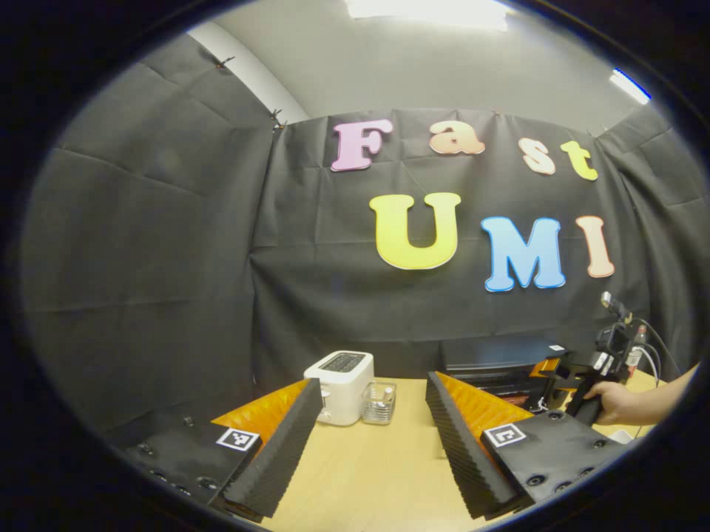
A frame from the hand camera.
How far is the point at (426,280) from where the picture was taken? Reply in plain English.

The camera is 85.1 centimeters from the point at (426,280).

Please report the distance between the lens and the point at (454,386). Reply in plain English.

The depth is 11.6 centimeters.

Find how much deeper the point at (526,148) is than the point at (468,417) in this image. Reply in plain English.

Around 73.5 centimeters, I think.

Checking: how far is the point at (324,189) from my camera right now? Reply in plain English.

The depth is 102.0 centimeters.

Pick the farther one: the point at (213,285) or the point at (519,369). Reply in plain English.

The farther one is the point at (213,285).

